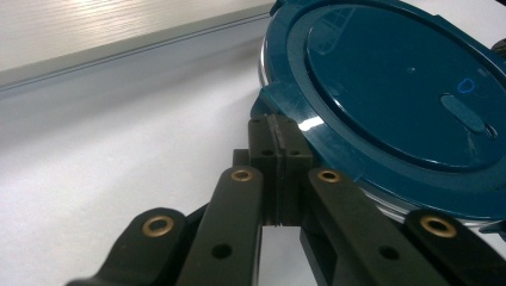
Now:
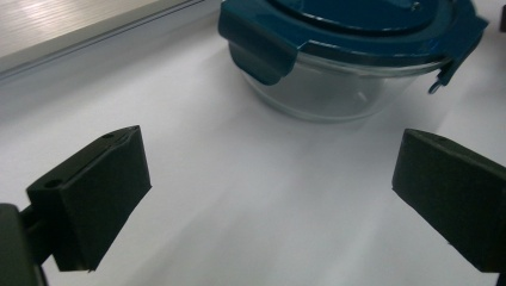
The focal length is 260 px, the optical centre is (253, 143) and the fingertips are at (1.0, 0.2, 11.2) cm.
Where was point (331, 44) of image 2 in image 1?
[389, 189]
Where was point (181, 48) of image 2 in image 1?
[204, 84]
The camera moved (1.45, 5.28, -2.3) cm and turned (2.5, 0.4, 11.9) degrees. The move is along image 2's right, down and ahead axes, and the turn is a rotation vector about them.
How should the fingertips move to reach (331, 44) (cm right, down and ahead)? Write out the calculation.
In image 1: (389, 189)
Lens distortion: small
Corrected for the turn = (389, 189) rotated by (-2.5, -0.4, -11.9) degrees = (395, 171)
Parallax in y = 171 - 44 = 127 px
Pixels from centre = 171 - 143 = 28 px
Depth = (focal length · move down - pixels from centre · move ahead) / parallax = (260 · 5.28 - 28 · (-2.3)) / 127 = (1372.8 - (-64.4)) / 127 = 1437.2 / 127 = 11.3 cm
Right of the camera = (x - centre x) · depth / focal length = (331 - 253) · 11.3 / 260 = 3.4 cm
Down from the camera = (y - centre y) · depth / focal length = (44 - 143) · 11.3 / 260 = -4.3 cm
Offset = (right, down, depth) - fingertips = (3.4, -4.3, 11.3) - (1.0, 0.2, 11.2) = (2.4, -4.5, 0.1) cm
Between the fingers? no
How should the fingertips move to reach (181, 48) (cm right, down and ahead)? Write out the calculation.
In image 1: (204, 84)
Lens distortion: small
Corrected for the turn = (204, 84) rotated by (-2.5, -0.4, -11.9) degrees = (193, 107)
Parallax in y = 107 - 48 = 59 px
Pixels from centre = 107 - 143 = -36 px
Depth = (focal length · move down - pixels from centre · move ahead) / parallax = (260 · 5.28 - (-36) · (-2.3)) / 59 = (1372.8 - 82.8) / 59 = 1290 / 59 = 21.9 cm
Right of the camera = (x - centre x) · depth / focal length = (181 - 253) · 21.9 / 260 = -6.1 cm
Down from the camera = (y - centre y) · depth / focal length = (48 - 143) · 21.9 / 260 = -8.0 cm
Offset = (right, down, depth) - fingertips = (-6.1, -8.0, 21.9) - (1.0, 0.2, 11.2) = (-7.1, -8.2, 10.7) cm
Between the fingers? no
